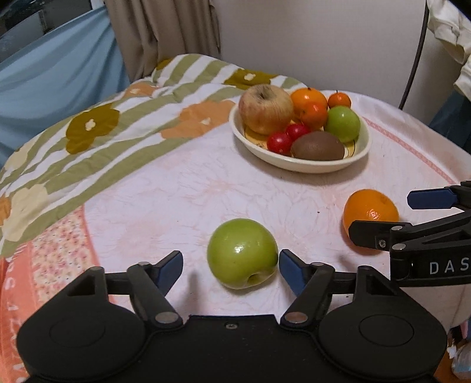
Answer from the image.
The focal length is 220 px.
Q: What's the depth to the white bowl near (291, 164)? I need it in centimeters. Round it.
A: 22
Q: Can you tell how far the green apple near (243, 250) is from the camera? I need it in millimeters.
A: 146
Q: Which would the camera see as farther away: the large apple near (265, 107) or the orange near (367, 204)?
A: large apple
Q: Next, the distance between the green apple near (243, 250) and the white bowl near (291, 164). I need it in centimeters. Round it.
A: 12
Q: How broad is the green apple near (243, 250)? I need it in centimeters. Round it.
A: 5
